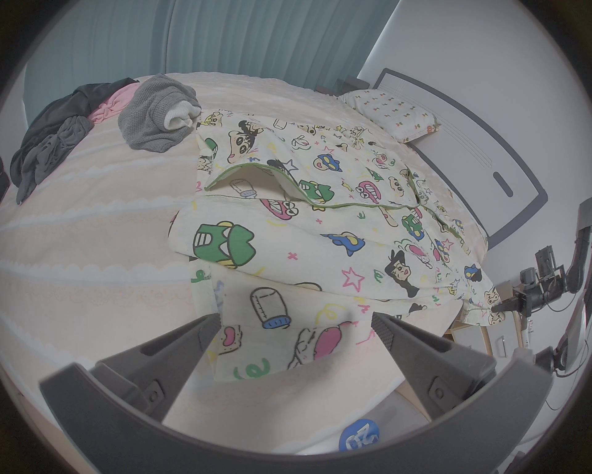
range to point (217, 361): 7.6 cm
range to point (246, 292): 10.3 cm
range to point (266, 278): 11.1 cm
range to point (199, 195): 14.9 cm
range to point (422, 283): 16.3 cm
